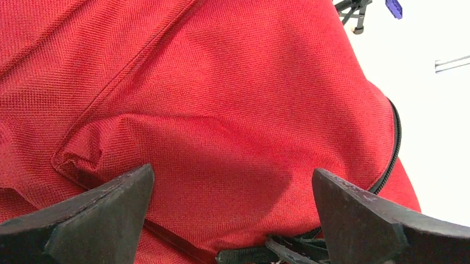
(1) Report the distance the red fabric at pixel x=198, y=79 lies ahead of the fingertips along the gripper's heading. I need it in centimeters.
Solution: Approx. 5.6 cm
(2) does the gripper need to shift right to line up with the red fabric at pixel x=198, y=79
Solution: No
